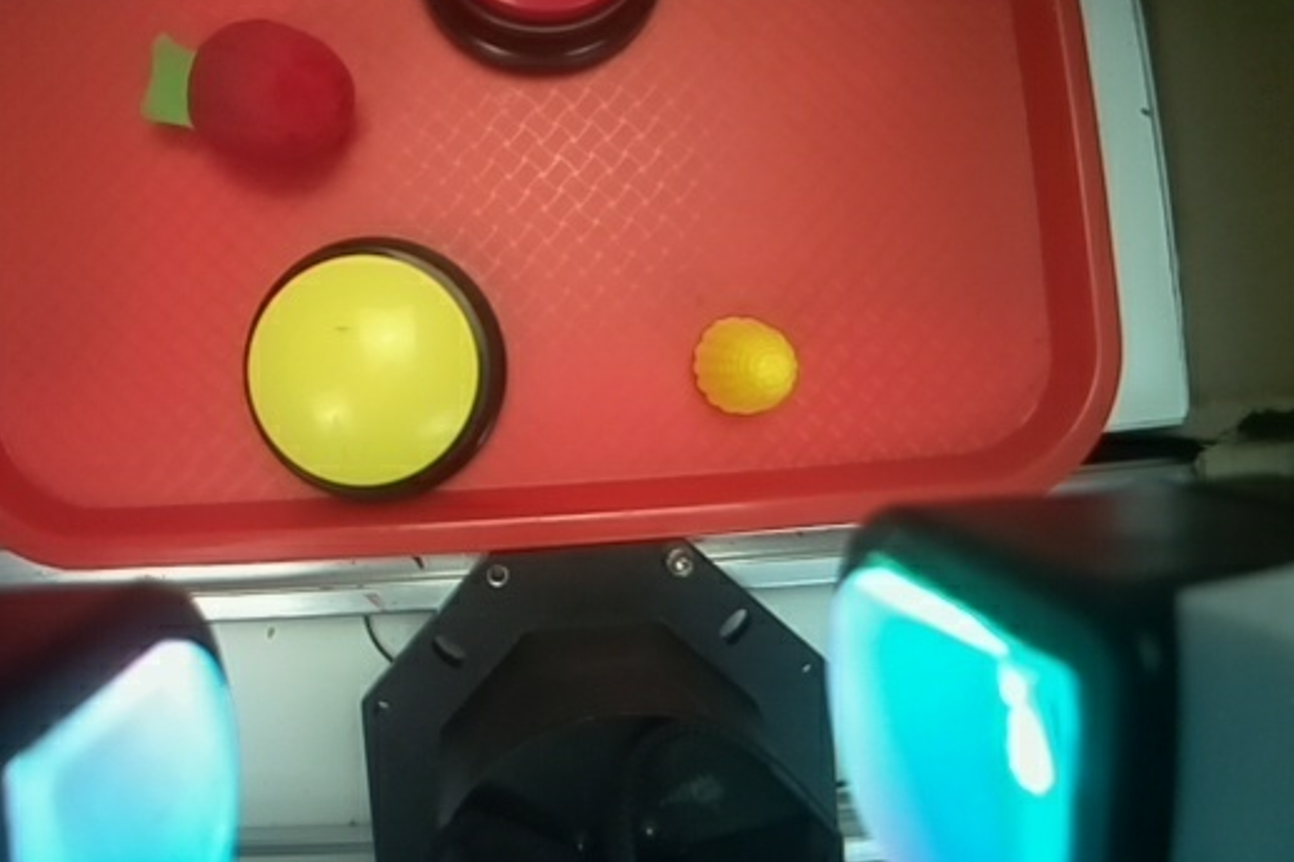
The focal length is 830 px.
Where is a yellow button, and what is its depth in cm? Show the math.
Pixel: (368, 371)
Opposite edges: (246, 369), (478, 369)
Apparent size = 478 − 246 = 232 px
Actual size ≈ 7.0 cm
Distance from the camera = focal length × actual size / apparent size = 830 × 7.0 / 232 = 25.0 cm
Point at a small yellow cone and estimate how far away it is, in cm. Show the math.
Pixel: (743, 366)
Opposite edges: (745, 318), (745, 416)
Apparent size = 416 − 318 = 98 px
Actual size ≈ 3.0 cm
Distance from the camera = focal length × actual size / apparent size = 830 × 3.0 / 98 = 25.4 cm
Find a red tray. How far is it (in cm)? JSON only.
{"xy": [533, 488], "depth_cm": 27.4}
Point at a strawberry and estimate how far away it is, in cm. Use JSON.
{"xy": [271, 93], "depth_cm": 23.1}
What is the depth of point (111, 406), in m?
0.273
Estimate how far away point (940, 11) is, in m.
0.288
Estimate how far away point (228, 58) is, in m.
0.233
